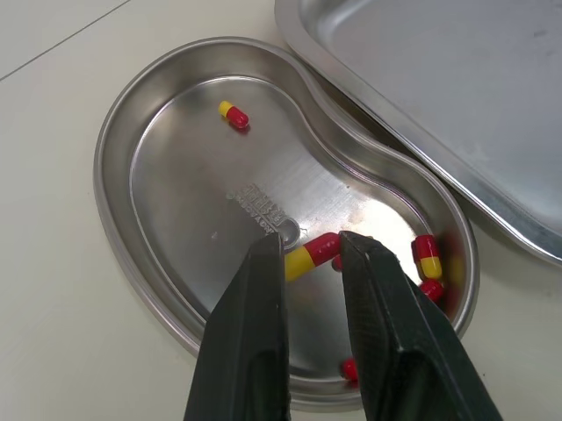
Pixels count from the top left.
distance camera the red-yellow capsule at (309, 256)
12 centimetres

how far away is pixel (214, 26) from the red-yellow capsule at (309, 256)
16 centimetres

Could you check which is nearer to the camera, pixel (214, 26) or pixel (445, 204)?
Pixel (445, 204)

Estimate the real-world distance between pixel (532, 367) and pixel (445, 204).
7 centimetres

If I'm looking through this camera, how far away is pixel (272, 132)?
18 centimetres

Pixel (271, 239) or pixel (23, 91): which one is farther away from the camera?
Pixel (23, 91)

What's the camera depth reading for pixel (532, 367)?
13 centimetres

Pixel (127, 106) is how far from the camera?
17 centimetres

